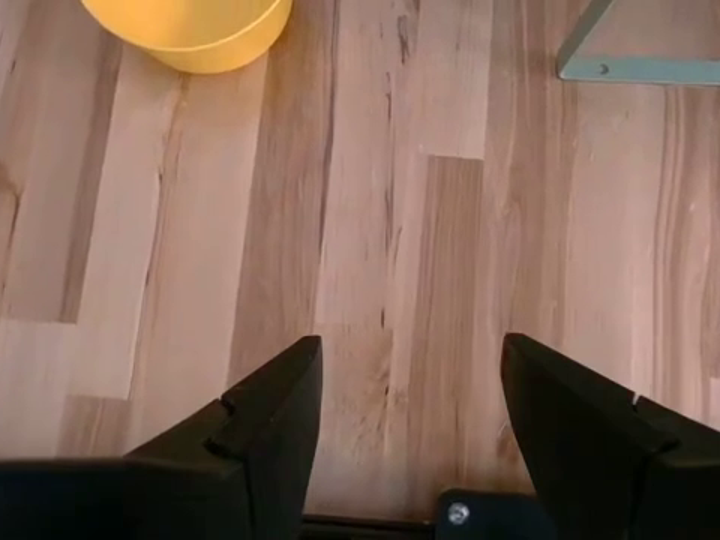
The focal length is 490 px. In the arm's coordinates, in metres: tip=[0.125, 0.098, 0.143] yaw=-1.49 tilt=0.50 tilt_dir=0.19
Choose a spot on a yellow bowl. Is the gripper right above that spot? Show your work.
Yellow bowl: at (191, 30)
Spot straight below the gripper: (406, 344)
Gap right in the picture ≈ -0.127 m
Gap up in the picture ≈ 0.185 m
Picture right, in the arm's axes = (cos(yaw), sin(yaw)) = (cos(-1.49), sin(-1.49)) = (0.081, -0.997)
Picture up, in the arm's axes = (-sin(yaw), cos(yaw)) = (0.997, 0.081)
Move = gap right · picture right + gap up · picture up = -0.127 · (0.081, -0.997) + 0.185 · (0.997, 0.081) = (0.174, 0.142) m
Target = tip + move = (0.125, 0.098) + (0.174, 0.142) = (0.299, 0.240) m
Length of the move = √(0.174² + 0.142²) = 0.225 m
Lined up (within 0.02 m)? 0.225 ≥ 0.02, so no
